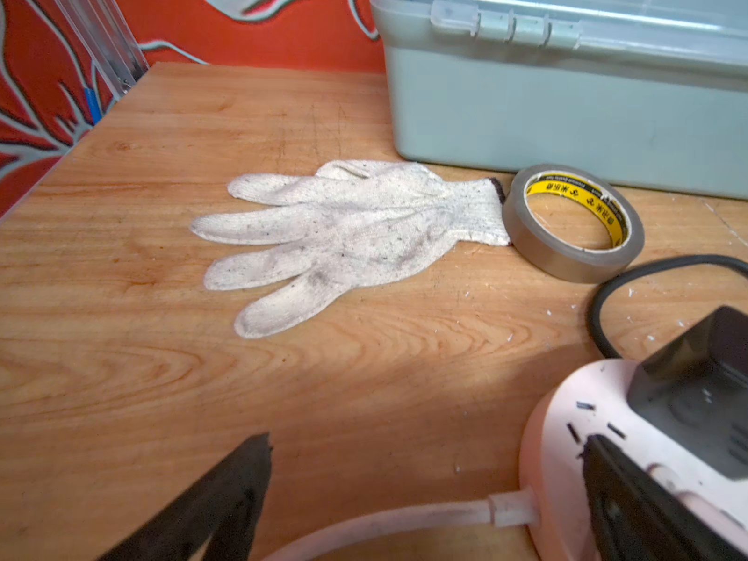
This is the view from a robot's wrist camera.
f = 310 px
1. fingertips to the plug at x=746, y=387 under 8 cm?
no
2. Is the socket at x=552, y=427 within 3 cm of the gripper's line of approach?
no
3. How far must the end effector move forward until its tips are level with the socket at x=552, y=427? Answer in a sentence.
To be level with the socket at x=552, y=427, the gripper must still advance 2.9 cm.
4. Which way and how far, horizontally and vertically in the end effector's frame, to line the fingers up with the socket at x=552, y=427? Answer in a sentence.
To center the socket at x=552, y=427 on the tool axis, the gripper moves 5.6 cm to the right and 2.8 cm down.
